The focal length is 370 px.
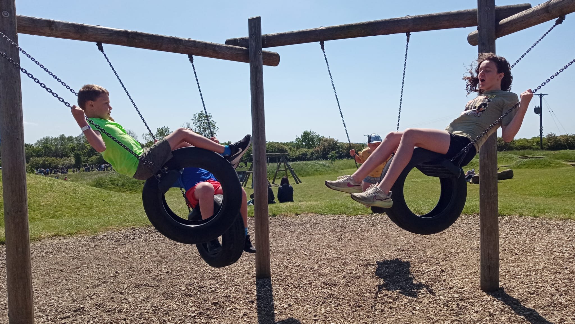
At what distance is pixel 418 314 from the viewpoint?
14.4ft

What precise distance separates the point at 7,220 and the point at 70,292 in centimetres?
240

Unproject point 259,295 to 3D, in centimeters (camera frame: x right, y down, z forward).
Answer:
(-37, 178, 498)

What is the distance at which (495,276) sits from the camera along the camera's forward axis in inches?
191

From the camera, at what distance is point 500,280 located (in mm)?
5125

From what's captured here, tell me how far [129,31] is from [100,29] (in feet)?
0.94

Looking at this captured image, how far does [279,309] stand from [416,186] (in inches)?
609

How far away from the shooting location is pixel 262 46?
16.8 feet

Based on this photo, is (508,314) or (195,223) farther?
(508,314)

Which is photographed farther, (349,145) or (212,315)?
(349,145)

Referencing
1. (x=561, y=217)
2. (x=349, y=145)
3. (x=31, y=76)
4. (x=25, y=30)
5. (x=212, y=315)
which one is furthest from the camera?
(x=561, y=217)

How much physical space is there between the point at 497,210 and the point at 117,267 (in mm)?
5906

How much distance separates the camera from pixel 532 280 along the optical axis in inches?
198

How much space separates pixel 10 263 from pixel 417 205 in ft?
30.0

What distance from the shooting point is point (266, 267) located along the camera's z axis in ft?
18.1

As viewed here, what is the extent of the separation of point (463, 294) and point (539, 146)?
40750 millimetres

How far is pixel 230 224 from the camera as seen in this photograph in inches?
125

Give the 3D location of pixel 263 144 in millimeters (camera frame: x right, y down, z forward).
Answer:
(-333, -243, 5195)

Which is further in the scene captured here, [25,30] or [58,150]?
[58,150]

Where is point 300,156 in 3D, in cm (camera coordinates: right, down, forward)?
(177, -78, 5091)

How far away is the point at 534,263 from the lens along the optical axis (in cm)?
551

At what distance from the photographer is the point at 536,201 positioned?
40.4 ft

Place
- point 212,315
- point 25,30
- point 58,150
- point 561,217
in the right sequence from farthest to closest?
point 58,150
point 561,217
point 212,315
point 25,30
